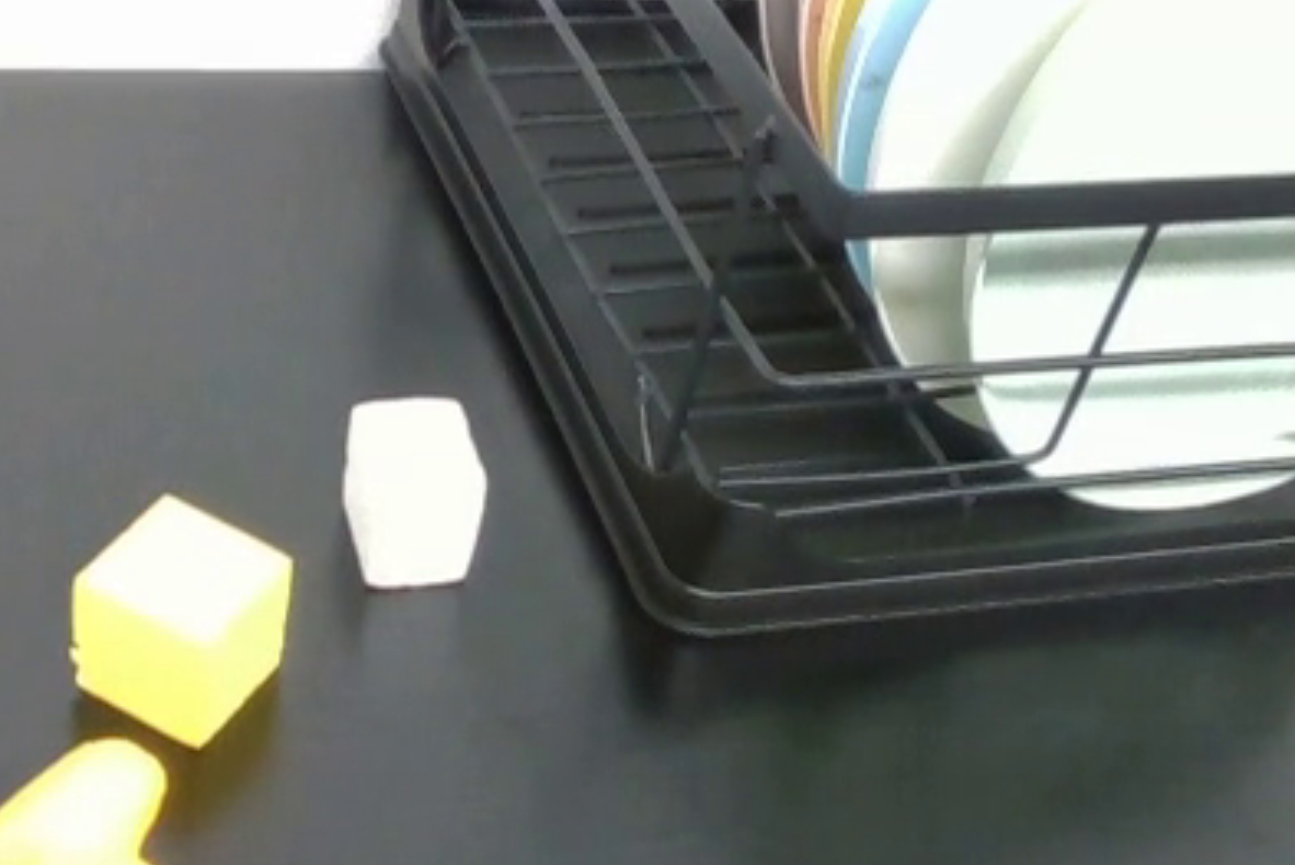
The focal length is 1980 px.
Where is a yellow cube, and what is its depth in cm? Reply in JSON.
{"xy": [182, 603], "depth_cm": 45.2}
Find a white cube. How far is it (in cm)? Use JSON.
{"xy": [419, 478], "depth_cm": 50.4}
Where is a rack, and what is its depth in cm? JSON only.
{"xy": [783, 478], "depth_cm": 51.2}
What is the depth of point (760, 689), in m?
0.513
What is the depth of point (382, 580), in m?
0.517
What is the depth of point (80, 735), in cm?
46.8
